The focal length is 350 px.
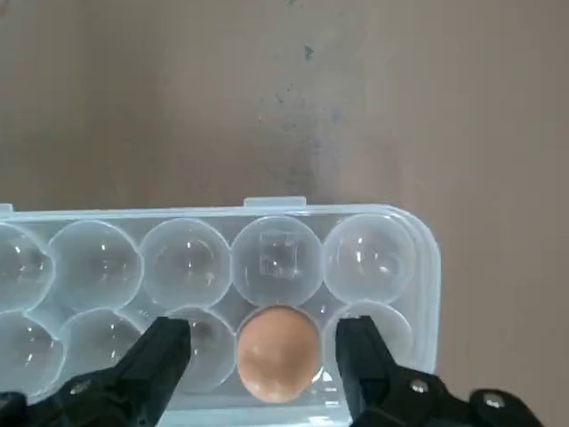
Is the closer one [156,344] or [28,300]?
[156,344]

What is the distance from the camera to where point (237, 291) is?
184 mm

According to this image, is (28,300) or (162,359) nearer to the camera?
(162,359)

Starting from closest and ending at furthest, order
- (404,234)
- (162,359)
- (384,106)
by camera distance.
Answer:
1. (162,359)
2. (404,234)
3. (384,106)

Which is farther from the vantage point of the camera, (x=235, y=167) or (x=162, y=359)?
(x=235, y=167)

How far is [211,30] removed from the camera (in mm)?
191

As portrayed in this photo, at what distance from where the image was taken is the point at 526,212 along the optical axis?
0.205 m

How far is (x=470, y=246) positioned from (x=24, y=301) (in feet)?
0.847

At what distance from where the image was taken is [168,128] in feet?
0.643

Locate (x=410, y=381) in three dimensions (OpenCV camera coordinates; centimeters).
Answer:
(3.3, 4.3, 9.0)

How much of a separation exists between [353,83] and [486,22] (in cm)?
8.2

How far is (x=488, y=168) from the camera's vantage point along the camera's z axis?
0.202m

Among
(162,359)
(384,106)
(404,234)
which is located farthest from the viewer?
(384,106)

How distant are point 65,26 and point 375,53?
173 mm

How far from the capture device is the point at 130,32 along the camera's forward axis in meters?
0.190

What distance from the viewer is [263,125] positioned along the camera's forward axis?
7.76 inches

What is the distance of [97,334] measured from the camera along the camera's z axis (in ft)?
0.625

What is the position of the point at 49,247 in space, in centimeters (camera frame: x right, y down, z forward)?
(-12.3, 1.6, 17.7)

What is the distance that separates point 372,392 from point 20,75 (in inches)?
9.28

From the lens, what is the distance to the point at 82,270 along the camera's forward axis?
7.32 inches

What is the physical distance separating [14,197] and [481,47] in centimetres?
28.3

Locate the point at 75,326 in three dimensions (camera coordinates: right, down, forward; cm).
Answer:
(-11.5, 6.0, 18.5)

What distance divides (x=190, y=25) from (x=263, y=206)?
113mm
